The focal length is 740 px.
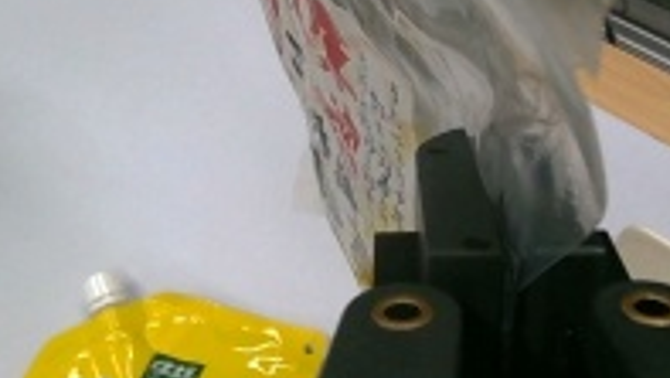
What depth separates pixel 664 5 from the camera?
1.419 metres

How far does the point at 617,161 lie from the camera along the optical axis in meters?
0.459

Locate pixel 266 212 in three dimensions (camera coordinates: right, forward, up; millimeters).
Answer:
(-41, 471, -14)

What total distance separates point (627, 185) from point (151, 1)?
38.6 centimetres

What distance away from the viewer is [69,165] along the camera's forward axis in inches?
20.06

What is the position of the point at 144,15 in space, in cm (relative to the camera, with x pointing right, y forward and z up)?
(-14.5, 58.3, 13.5)

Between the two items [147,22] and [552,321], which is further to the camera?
[147,22]

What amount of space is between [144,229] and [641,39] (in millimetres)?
1190

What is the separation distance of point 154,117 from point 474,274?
471 mm

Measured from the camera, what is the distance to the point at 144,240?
0.471 m

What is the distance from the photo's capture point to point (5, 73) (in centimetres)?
56.4

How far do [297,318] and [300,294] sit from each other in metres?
0.015

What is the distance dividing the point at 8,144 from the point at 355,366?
513 millimetres

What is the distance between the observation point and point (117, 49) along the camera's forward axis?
56.6cm

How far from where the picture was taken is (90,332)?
426 mm

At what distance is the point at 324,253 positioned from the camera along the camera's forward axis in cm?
45.0

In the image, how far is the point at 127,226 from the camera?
18.85 inches

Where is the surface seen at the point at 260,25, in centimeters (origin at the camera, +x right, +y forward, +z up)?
(-5.5, 56.3, 12.5)

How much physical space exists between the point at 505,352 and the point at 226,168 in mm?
423
